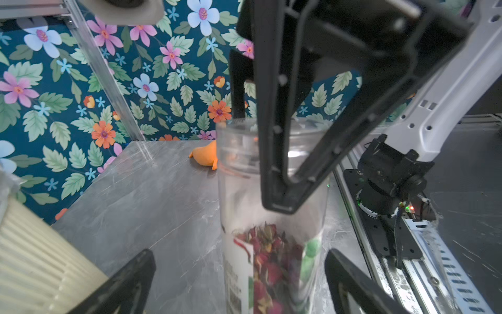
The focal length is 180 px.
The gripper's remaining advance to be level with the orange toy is 41 centimetres.
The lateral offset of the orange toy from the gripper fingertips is 12 centimetres to the left.
